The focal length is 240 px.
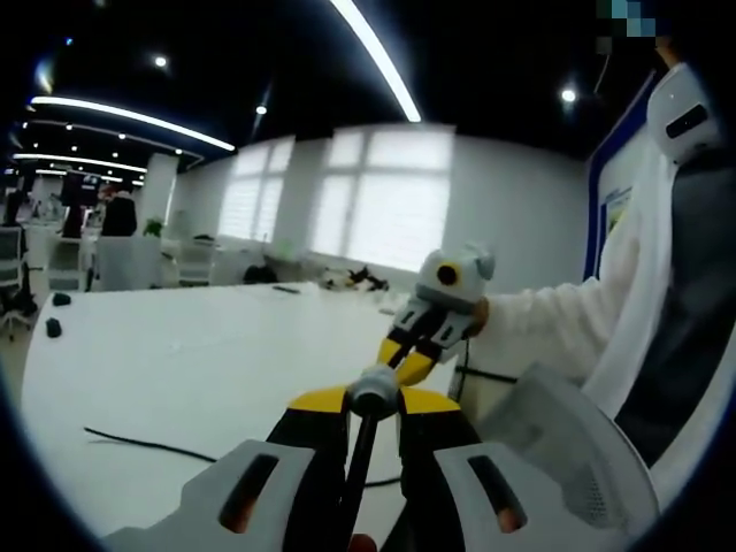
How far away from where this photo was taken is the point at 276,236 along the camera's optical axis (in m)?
3.028

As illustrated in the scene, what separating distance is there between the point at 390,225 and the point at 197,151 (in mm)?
4313

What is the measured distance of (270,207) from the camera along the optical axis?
10.017 ft

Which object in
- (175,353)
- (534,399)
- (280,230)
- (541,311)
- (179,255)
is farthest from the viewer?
(280,230)

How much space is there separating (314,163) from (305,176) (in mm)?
201

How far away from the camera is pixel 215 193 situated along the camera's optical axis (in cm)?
354.6

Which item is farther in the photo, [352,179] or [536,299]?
[352,179]

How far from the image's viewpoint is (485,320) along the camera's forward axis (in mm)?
299

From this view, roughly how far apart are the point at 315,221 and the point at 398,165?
45.66 inches

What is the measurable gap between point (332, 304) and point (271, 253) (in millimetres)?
2104

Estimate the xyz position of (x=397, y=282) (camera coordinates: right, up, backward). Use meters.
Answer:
(0.262, -0.035, -2.478)

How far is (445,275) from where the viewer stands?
10.30 inches

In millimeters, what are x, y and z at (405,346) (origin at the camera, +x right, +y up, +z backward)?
(34, -69, -239)

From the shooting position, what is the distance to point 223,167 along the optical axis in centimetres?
346.7

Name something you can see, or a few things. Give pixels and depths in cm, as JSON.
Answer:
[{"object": "gland", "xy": [374, 392], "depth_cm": 10.0}]

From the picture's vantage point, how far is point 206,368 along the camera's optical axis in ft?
1.392

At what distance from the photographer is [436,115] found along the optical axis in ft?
7.166

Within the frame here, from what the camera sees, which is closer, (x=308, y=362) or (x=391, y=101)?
(x=308, y=362)
